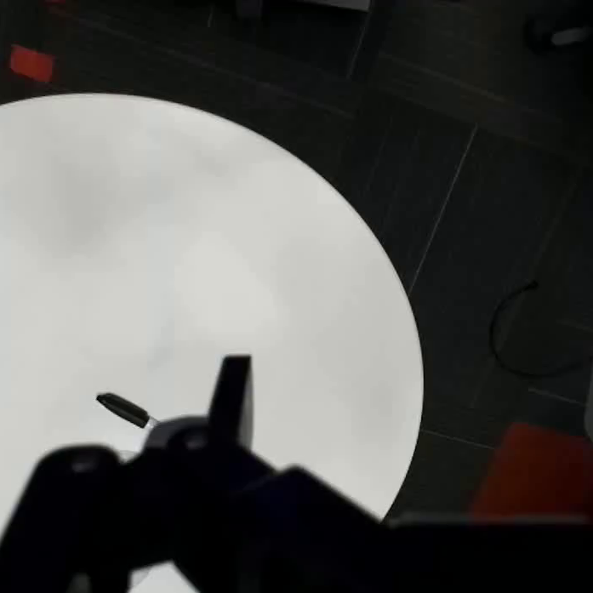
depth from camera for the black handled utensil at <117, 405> 61.7 centimeters
